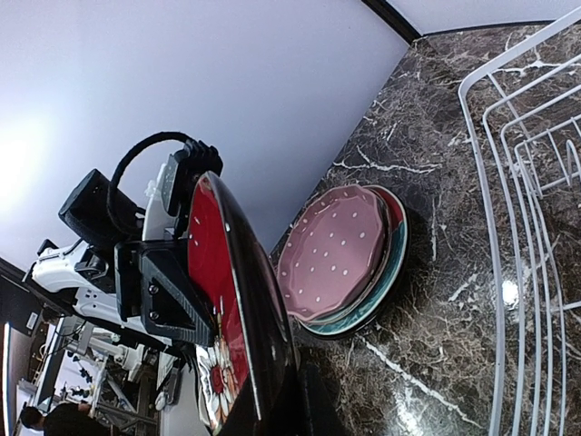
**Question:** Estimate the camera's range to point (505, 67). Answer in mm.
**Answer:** approximately 321 millimeters

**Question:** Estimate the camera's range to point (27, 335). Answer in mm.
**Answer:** approximately 688 millimeters

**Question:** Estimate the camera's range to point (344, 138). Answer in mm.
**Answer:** approximately 671 millimeters

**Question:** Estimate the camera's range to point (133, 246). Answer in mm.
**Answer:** approximately 211 millimeters

